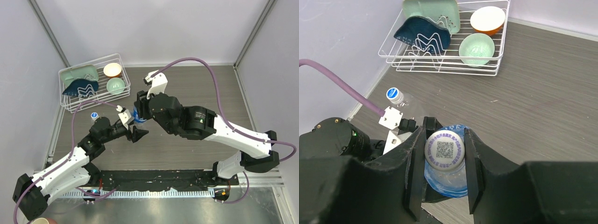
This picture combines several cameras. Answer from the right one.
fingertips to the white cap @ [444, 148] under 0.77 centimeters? Nope
